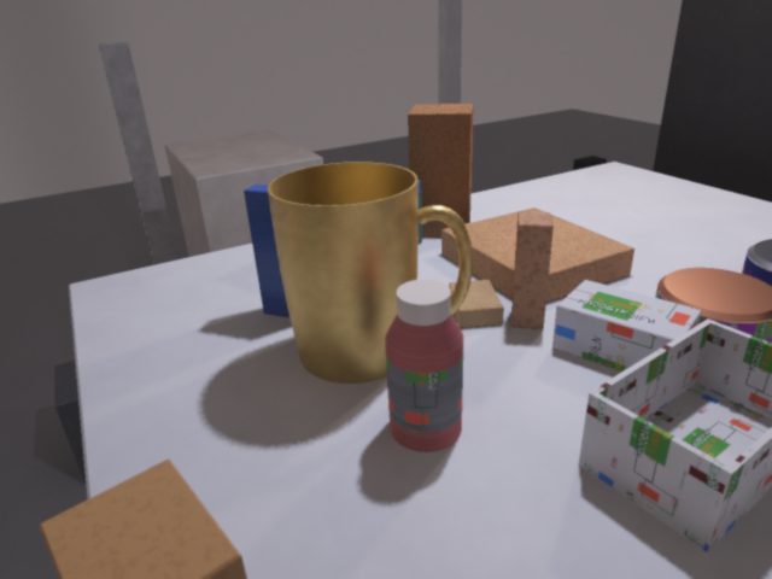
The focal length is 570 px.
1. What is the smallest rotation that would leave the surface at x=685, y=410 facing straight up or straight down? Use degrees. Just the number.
0
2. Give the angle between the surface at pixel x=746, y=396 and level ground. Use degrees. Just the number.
90
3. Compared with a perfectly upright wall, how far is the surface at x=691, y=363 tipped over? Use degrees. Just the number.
0
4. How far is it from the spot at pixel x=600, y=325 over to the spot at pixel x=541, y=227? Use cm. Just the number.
8.1
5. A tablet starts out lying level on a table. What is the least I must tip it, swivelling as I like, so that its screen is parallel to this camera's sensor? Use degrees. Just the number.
63
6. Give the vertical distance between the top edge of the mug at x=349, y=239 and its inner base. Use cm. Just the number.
12.6
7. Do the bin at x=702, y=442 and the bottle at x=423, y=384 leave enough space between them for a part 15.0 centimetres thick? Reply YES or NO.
NO.
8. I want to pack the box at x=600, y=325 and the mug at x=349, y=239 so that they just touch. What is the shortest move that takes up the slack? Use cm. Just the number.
6.6
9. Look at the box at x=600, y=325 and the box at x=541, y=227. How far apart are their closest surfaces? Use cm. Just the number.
1.7
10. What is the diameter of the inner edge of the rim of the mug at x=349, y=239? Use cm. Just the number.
9.7
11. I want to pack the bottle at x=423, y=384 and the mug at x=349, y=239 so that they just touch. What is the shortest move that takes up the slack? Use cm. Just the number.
3.2
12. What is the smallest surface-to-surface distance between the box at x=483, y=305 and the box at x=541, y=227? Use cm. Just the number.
0.7
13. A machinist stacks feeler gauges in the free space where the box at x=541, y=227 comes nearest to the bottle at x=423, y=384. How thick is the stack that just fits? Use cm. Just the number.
11.5
